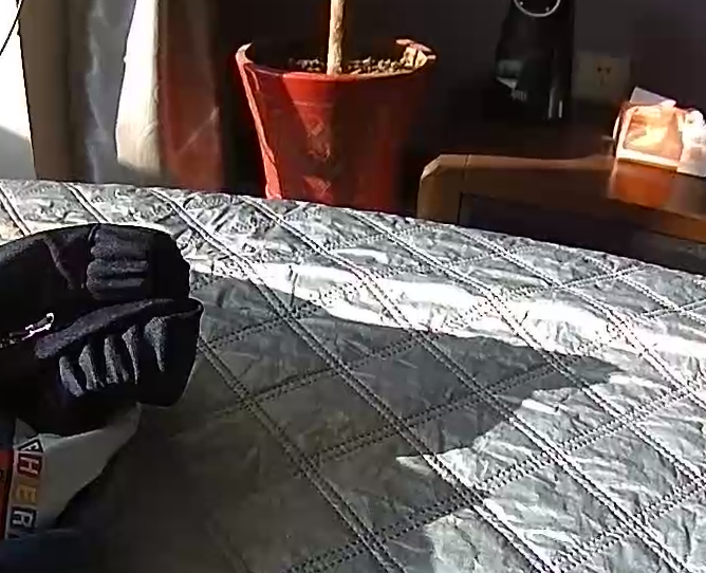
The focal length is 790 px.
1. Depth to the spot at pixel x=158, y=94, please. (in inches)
40.6in.
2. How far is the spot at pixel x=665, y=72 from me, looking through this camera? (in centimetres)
116.5cm.
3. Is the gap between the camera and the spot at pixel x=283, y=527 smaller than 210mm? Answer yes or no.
No.
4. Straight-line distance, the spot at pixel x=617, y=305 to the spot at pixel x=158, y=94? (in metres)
0.774m.
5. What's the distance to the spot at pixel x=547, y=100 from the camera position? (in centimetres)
108.3cm.
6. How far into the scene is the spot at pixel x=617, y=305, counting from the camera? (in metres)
0.437m.
